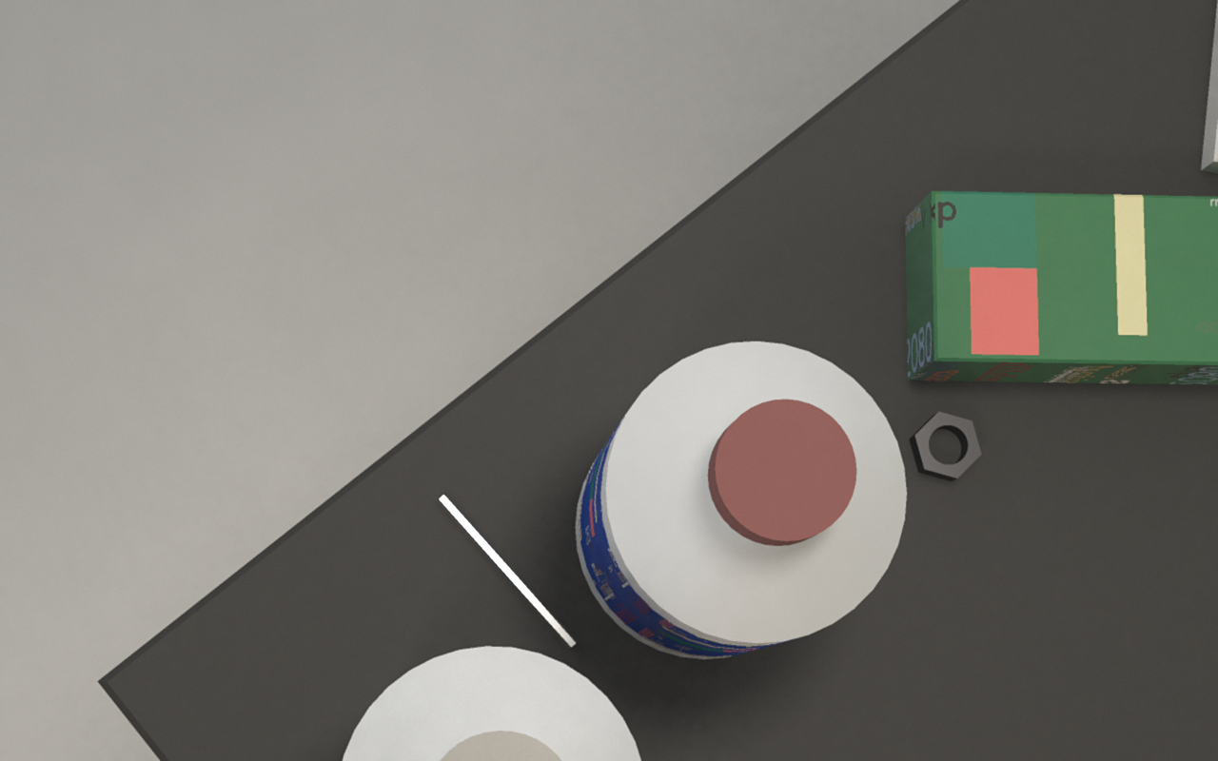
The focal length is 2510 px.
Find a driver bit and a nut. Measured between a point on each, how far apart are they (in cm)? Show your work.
Driver bit: at (507, 571), depth ≈ 65.8 cm
Nut: at (962, 435), depth ≈ 67.0 cm
Gap across the image ≈ 12.6 cm
Depth gap = 67.0 - 65.8 = 1.2 cm
Distance = √(gap across the image² + depth gap²) = √(12.6² + 1.2²) = 12.7 cm
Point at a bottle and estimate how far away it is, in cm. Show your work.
Location: (741, 502)
Edge pixels: (698, 353), (777, 643)
Apparent span = √((777 - 698)² + (643 - 353)²) = 301 px
True span ≈ 6.8 cm
Distance = focal length × true span / apparent span = 2510 × 6.8 / 301 = 56.7 cm
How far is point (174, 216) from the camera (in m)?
1.58
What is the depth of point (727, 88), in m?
1.62
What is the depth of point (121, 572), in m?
1.55
